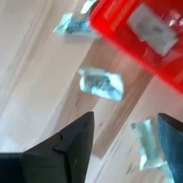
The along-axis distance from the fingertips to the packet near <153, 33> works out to 0.118 meters.
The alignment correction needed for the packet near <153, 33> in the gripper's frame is 0.040 meters to the right and 0.055 meters up.
